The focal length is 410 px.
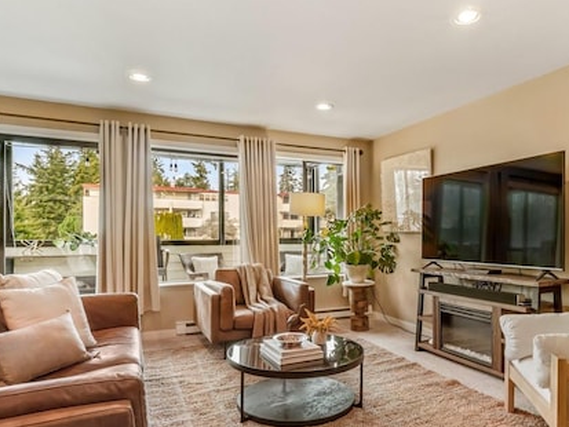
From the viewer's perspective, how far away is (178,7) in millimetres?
2420

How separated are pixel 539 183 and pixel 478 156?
1.00 metres

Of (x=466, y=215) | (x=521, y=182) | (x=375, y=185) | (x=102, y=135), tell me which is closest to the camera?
(x=521, y=182)

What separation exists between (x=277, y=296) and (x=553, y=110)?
3.05 meters

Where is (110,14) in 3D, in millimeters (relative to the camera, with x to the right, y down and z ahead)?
(-978, -1143, 2535)

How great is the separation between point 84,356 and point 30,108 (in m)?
2.85

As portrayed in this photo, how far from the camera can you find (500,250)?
3086 mm

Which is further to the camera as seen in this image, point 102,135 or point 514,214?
point 102,135

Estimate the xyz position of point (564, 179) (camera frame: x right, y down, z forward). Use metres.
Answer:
(1.93, -0.23, 2.60)

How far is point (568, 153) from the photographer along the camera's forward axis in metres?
2.91

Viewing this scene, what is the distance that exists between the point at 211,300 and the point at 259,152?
195 centimetres

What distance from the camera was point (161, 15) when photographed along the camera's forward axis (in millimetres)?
2519

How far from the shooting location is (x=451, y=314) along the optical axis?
345 centimetres

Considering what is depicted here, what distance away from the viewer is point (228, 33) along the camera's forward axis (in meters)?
2.69

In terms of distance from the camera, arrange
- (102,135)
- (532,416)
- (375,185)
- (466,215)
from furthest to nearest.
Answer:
(375,185)
(102,135)
(466,215)
(532,416)

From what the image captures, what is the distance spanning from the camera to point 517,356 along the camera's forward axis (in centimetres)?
220

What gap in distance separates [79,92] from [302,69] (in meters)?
2.10

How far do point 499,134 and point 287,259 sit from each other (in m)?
2.93

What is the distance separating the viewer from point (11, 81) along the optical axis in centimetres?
374

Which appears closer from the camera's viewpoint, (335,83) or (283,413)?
(283,413)

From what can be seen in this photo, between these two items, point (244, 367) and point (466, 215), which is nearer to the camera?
point (244, 367)

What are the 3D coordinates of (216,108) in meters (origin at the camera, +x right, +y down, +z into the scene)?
(-0.66, -1.06, 4.29)

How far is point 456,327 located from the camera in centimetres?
341
